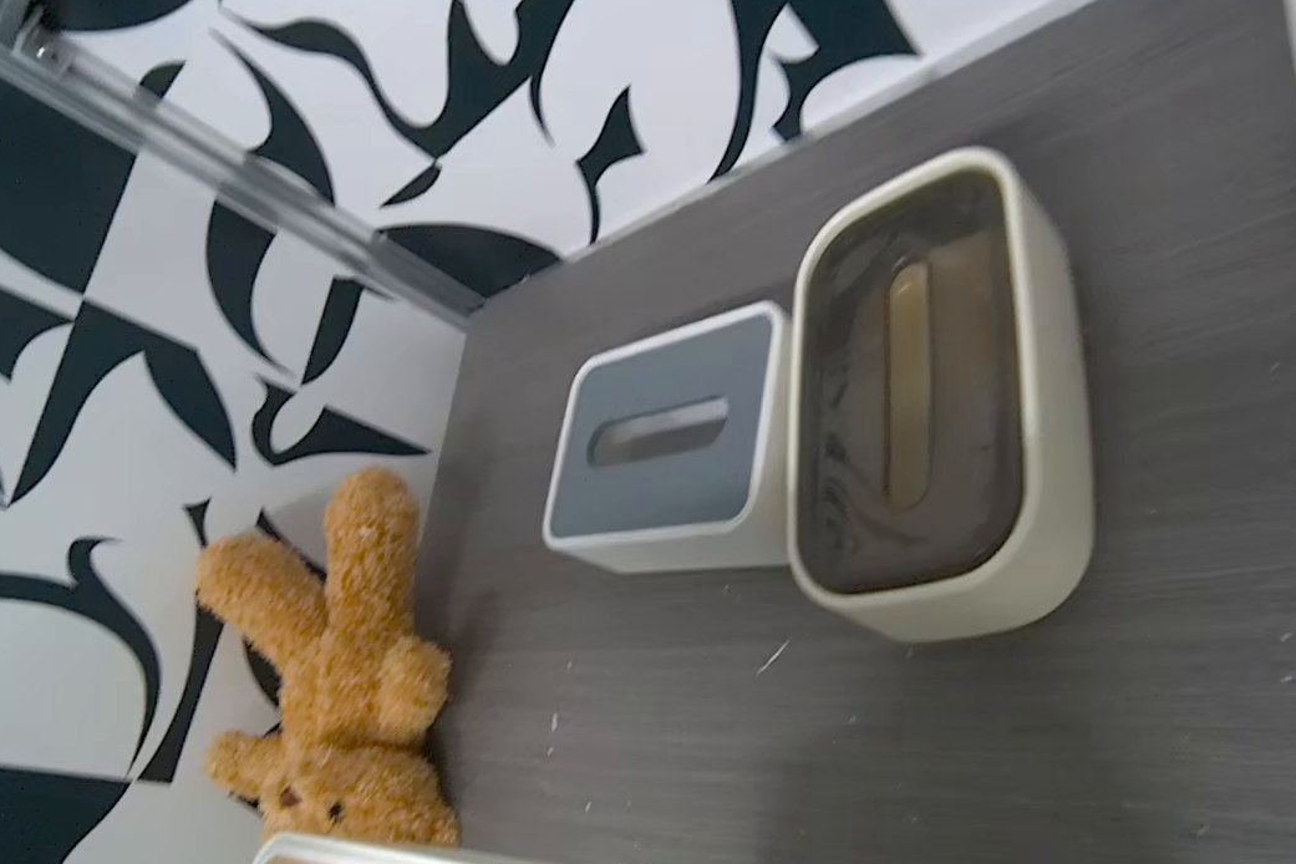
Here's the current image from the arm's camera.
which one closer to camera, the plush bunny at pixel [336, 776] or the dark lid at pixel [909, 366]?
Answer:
The dark lid is the nearer one.
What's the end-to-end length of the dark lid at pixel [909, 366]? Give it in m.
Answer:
0.179 metres or so.
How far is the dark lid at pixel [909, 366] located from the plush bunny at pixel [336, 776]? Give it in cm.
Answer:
I'd say 47.4 centimetres.
